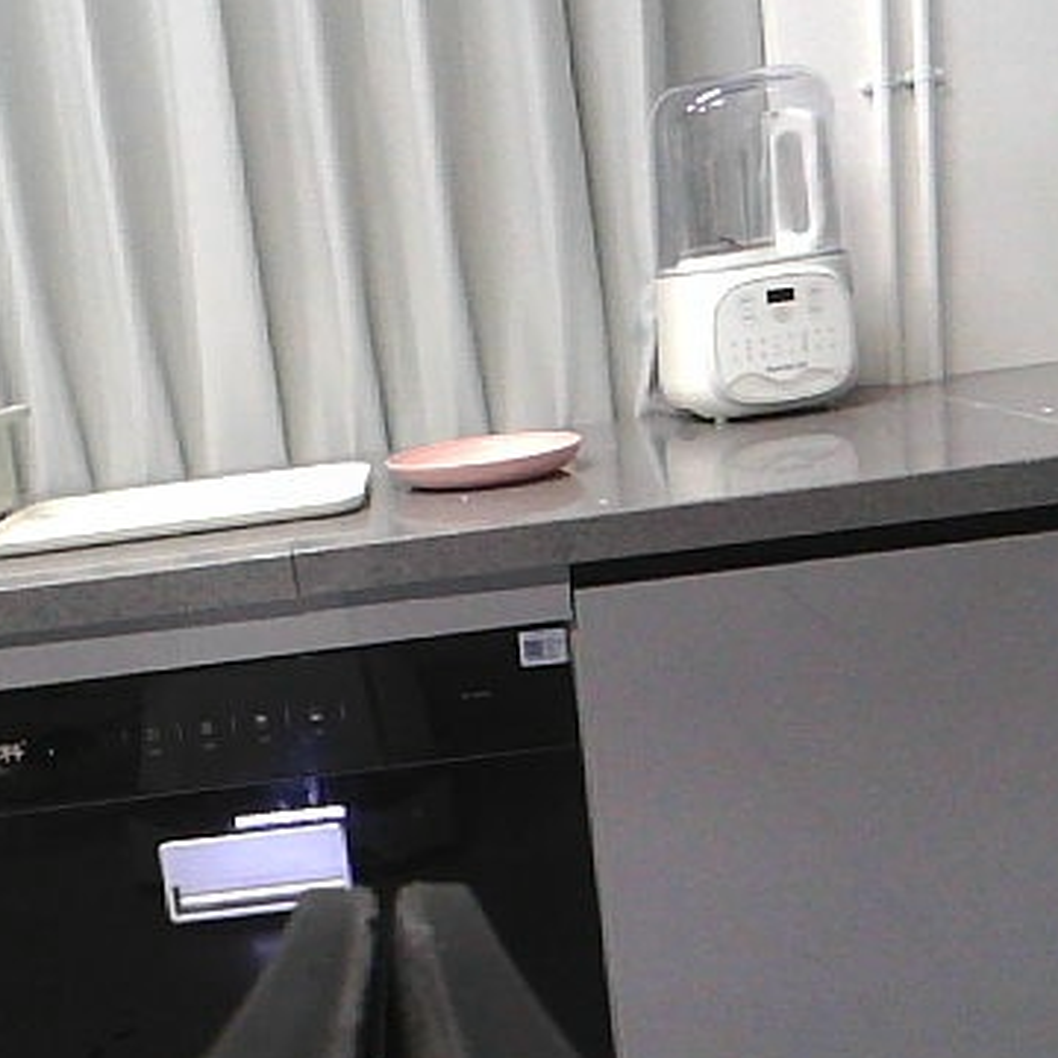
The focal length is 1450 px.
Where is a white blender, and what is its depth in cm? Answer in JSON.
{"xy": [756, 339], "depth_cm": 157.8}
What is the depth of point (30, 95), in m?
1.750
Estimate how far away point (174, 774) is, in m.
1.268
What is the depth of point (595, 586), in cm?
121.9
